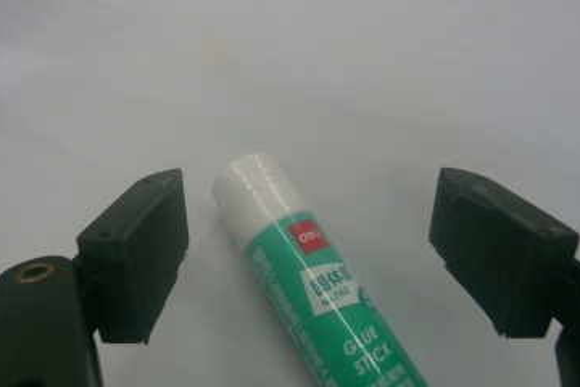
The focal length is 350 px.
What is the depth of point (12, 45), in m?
0.18
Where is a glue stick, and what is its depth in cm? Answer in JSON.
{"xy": [355, 357], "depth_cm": 8.5}
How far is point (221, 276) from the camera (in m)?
0.12
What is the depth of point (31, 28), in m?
0.18
